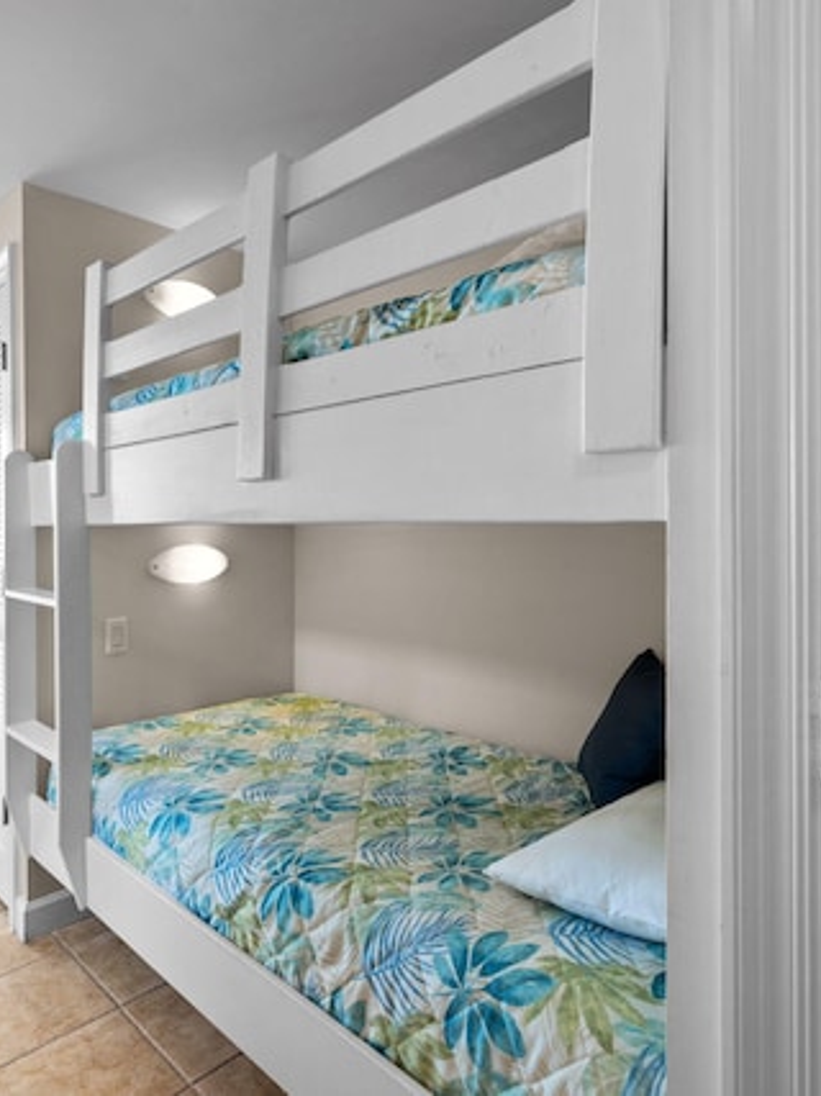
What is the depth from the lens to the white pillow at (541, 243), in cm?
117.1
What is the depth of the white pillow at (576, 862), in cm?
121.8
